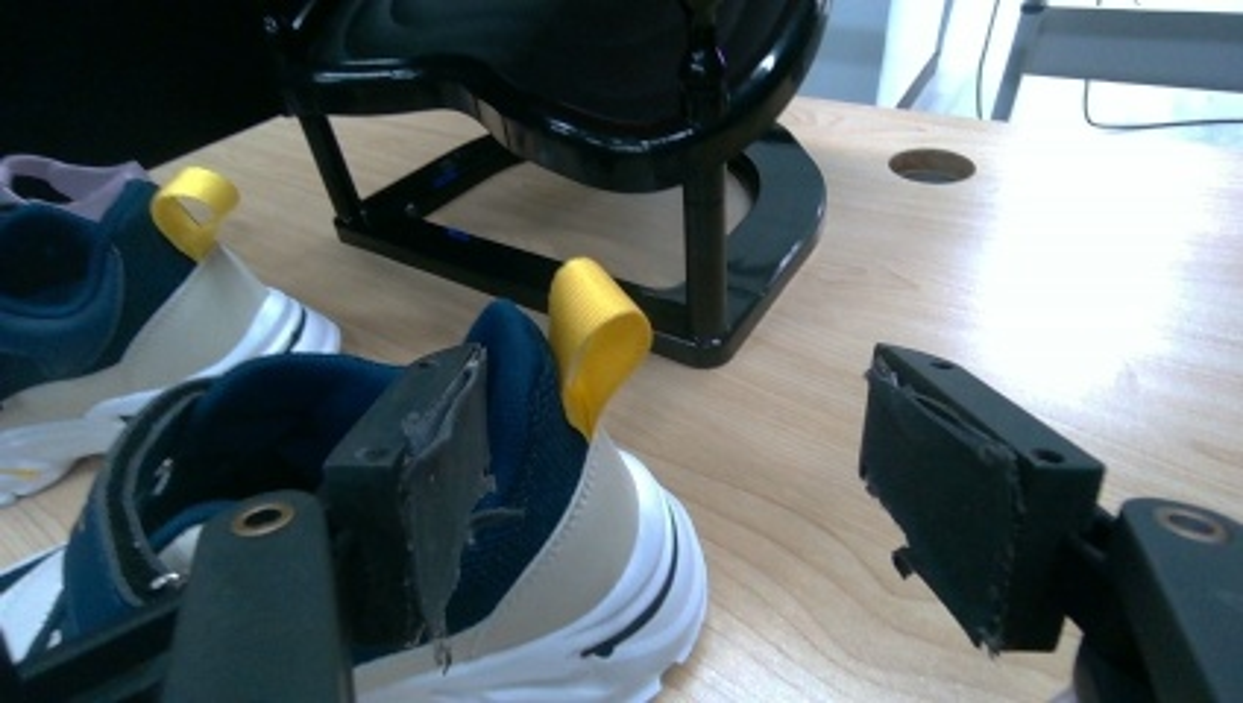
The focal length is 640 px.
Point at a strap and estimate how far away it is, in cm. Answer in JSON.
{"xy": [596, 320], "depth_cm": 12.9}
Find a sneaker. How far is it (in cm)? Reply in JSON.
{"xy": [136, 306], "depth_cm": 22.4}
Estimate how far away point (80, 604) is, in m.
0.118
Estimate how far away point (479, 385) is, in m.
0.097
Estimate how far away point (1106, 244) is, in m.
0.316
